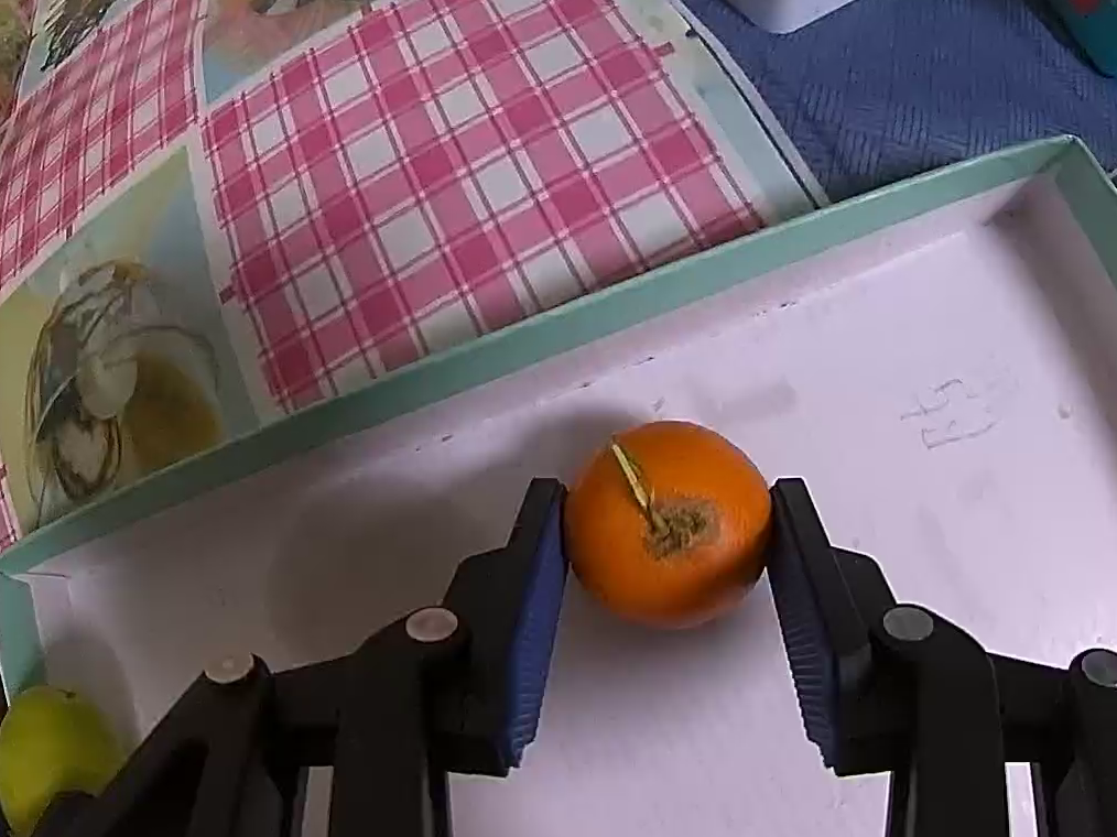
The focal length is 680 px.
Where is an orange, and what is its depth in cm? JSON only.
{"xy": [665, 514], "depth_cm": 9.9}
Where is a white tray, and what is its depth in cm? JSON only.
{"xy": [1033, 450], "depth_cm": 12.7}
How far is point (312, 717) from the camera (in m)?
0.063
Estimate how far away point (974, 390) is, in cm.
13.2
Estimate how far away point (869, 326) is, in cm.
13.8
